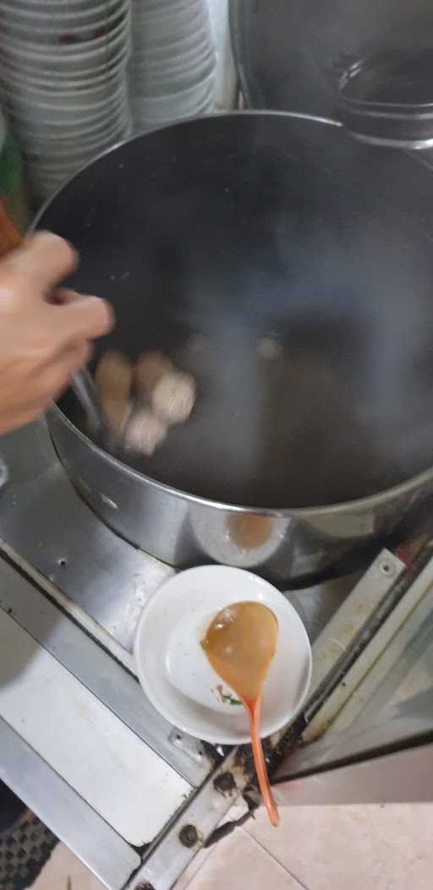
The orange plastic spoon closer than 66 centimetres to the lens?
Nope

The white ceramic bowl at 192,668 closer than 40 centimetres to the lens?
Nope

The point at 93,761 closer than 140 centimetres to the lens?
Yep

The point at 373,249 closer than 200 centimetres to the lens?
Yep

